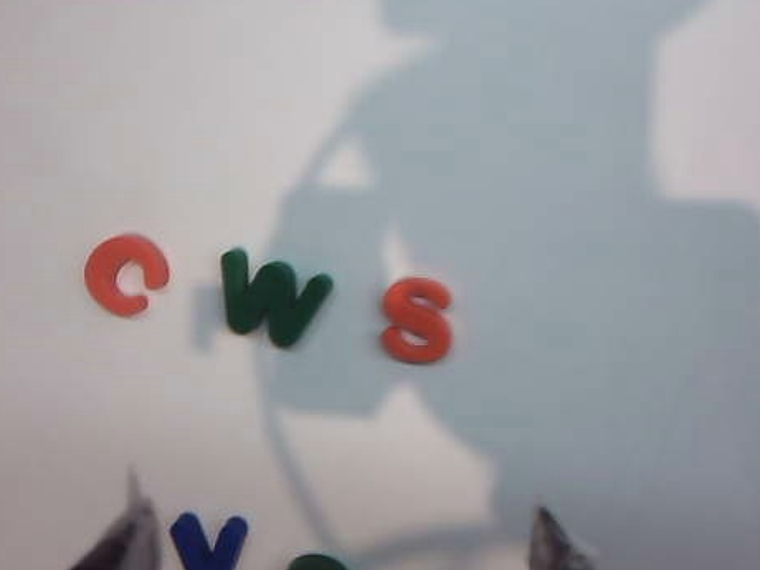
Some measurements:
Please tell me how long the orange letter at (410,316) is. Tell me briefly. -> Maybe 0.024 m.
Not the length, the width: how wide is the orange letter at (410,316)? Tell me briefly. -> Around 0.015 m across.
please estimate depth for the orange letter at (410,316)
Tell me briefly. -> The orange letter at (410,316) sits about 0.210 m away.
